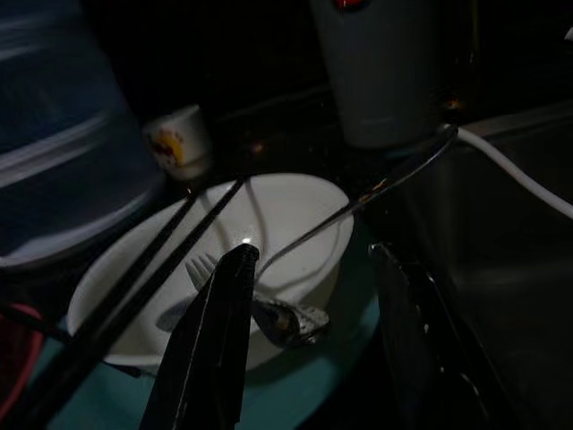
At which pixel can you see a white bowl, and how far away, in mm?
(269, 233), 237 mm

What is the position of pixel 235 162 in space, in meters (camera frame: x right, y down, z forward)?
(-0.068, -0.064, 0.471)

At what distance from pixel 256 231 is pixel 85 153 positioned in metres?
0.241

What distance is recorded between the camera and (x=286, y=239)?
23.0 centimetres

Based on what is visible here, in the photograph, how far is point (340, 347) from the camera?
16.9cm

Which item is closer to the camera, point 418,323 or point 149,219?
point 418,323

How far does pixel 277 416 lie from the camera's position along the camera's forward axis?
0.150 metres

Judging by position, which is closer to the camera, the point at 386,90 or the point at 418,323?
the point at 418,323

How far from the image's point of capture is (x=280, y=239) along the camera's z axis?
232 millimetres

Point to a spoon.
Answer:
[376, 193]

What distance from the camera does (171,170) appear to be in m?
0.466

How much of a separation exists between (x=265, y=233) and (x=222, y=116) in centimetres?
32.8

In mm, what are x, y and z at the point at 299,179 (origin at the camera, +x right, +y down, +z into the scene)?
(7, -21, 236)

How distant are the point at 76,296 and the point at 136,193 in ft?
0.753

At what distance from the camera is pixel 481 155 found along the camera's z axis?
0.381 metres

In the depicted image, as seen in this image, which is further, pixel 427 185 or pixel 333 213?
pixel 427 185

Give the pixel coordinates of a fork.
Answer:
(259, 300)

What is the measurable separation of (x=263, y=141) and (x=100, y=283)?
1.109 feet

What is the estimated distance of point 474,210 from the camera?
1.283 ft

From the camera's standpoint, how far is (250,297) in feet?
0.289
